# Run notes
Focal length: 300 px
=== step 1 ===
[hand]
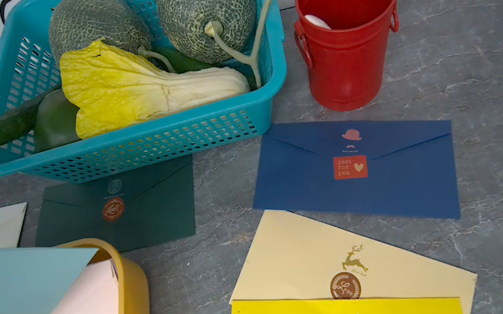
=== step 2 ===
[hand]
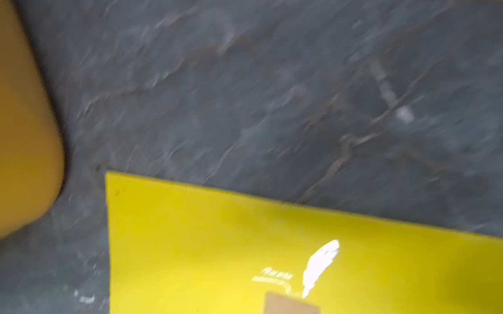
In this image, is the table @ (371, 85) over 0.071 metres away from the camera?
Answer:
yes
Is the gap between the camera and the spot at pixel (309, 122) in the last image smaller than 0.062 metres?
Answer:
no
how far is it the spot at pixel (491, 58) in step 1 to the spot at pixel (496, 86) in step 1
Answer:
0.040 metres
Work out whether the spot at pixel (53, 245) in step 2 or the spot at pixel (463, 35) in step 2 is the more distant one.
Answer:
the spot at pixel (53, 245) in step 2
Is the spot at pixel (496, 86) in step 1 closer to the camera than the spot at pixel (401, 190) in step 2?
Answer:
no
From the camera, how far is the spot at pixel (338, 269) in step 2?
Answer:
0.123 metres
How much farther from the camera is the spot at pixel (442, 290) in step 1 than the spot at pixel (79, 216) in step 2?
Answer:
0.071 metres
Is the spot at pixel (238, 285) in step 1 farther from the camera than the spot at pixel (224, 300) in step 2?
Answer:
yes
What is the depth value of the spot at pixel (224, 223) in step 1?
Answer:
0.358 metres
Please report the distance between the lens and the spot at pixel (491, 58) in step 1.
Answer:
0.354 metres
